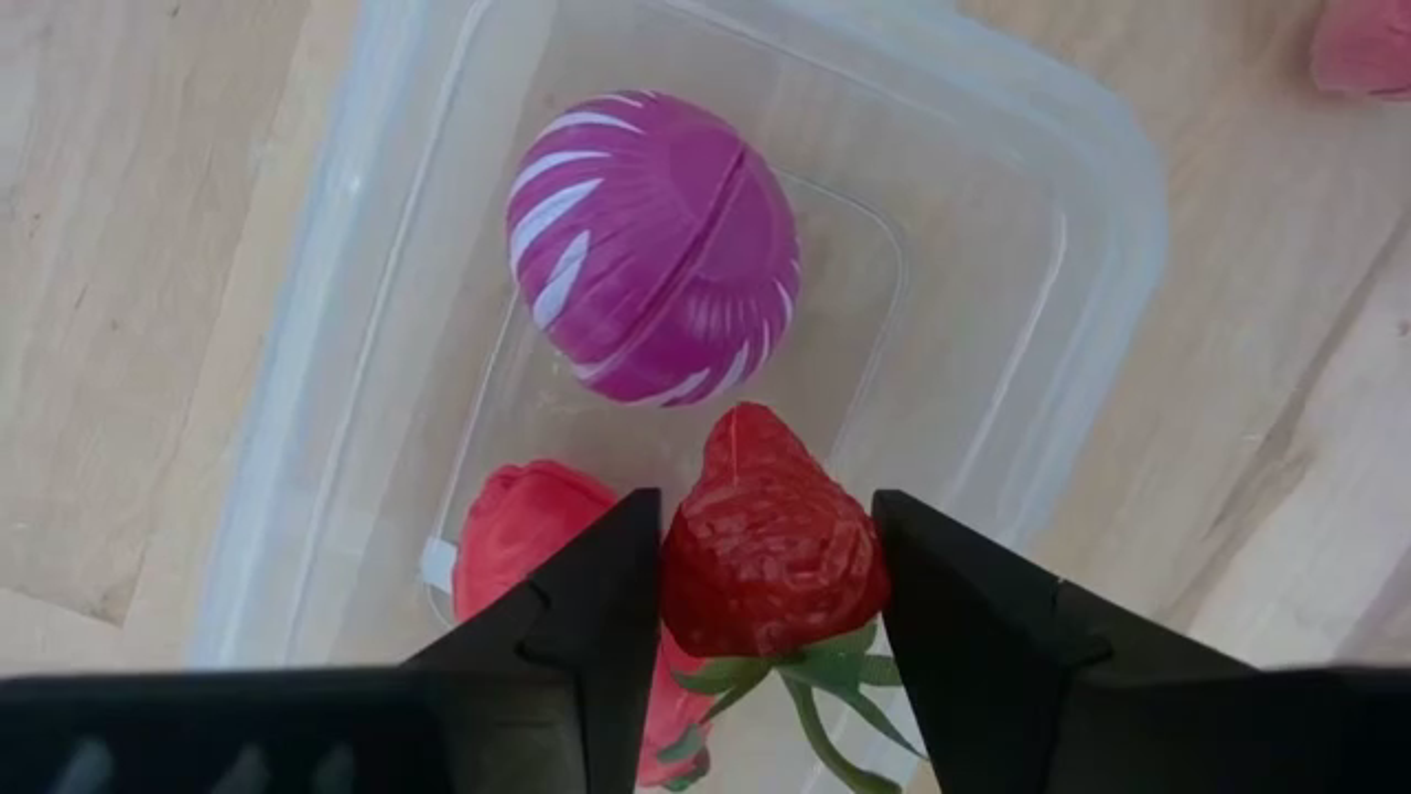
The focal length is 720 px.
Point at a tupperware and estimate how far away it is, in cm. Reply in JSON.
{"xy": [1059, 241], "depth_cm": 15.7}
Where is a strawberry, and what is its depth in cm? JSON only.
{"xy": [774, 552], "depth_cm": 8.9}
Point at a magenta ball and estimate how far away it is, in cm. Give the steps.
Location: (651, 241)
Edges: (553, 123), (754, 371)
Span in the image = √((754 - 553)² + (371 - 123)²) = 319 px
True span ≈ 5.3 cm
Depth = focal length × true span / span in the image = 720 × 5.3 / 319 = 12.0 cm
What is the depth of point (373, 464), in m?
0.17
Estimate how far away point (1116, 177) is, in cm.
15.4
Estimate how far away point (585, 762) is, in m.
0.06
